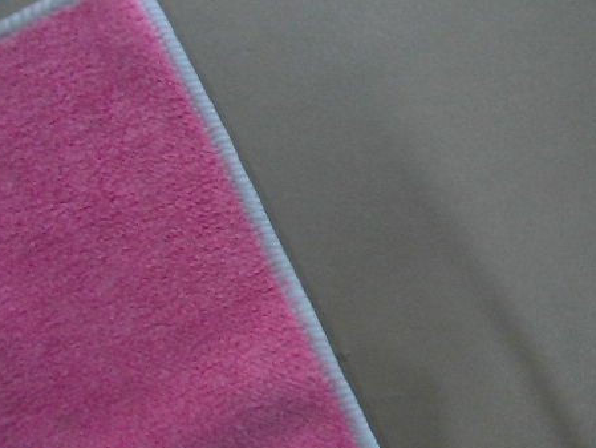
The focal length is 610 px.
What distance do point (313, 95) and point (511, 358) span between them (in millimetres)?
108

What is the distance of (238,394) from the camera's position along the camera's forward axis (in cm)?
20.0

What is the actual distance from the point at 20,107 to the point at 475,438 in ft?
0.617

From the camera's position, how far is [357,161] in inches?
8.07

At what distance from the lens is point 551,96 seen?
0.663ft

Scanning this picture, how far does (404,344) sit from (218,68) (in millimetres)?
112

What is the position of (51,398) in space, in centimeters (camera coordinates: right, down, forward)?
(-8.2, 5.8, 20.5)

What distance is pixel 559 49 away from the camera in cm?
20.3

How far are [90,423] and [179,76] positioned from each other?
12.0cm

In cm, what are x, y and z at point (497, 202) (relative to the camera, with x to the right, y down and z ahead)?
(6.5, -0.7, 20.1)

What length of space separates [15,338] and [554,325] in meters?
0.178

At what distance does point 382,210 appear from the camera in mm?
204

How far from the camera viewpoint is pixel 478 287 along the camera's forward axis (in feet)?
0.657

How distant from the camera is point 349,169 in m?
0.205

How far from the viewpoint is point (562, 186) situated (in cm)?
20.0

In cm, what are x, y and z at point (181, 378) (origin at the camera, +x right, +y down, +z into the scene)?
(-3.9, 5.1, 20.3)

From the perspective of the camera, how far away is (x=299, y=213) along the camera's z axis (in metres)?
0.205

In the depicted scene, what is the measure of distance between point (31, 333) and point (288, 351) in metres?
0.086
